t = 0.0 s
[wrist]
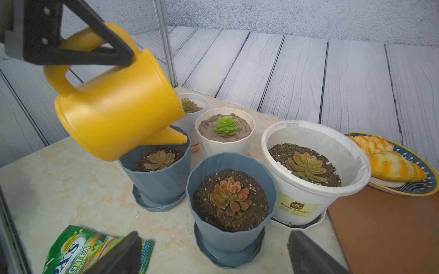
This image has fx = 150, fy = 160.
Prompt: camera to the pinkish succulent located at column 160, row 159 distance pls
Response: 0.323 meters

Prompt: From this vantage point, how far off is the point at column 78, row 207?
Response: 0.348 meters

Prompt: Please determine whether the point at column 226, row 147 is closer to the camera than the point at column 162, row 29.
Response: Yes

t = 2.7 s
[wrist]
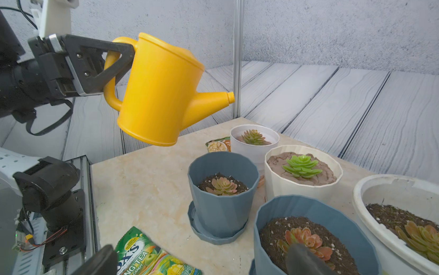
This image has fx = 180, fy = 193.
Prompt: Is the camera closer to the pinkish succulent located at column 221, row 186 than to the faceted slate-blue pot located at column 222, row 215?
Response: No

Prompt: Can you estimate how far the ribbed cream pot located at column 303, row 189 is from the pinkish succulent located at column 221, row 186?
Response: 0.145 meters

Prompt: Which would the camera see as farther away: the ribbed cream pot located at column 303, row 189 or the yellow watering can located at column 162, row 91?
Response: The ribbed cream pot

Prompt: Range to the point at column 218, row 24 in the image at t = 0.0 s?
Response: 0.602 meters

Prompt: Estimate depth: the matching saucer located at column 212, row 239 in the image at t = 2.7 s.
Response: 0.340 meters

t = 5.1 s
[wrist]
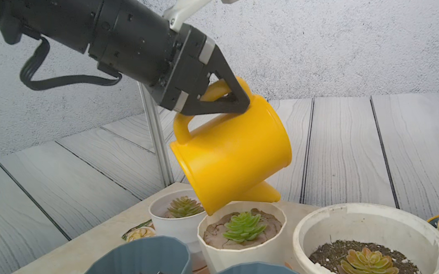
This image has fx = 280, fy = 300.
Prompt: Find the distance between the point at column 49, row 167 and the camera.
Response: 0.754 meters

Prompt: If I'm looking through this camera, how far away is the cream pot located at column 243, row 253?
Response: 0.340 meters

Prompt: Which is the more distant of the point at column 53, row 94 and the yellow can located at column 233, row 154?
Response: The point at column 53, row 94

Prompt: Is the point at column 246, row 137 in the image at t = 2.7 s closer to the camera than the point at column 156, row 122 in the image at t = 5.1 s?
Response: Yes

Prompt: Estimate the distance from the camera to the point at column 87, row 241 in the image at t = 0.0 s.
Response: 0.276 meters

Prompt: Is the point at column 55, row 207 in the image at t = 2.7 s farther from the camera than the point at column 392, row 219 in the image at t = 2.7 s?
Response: Yes

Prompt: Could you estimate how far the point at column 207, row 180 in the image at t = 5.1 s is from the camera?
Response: 0.297 meters

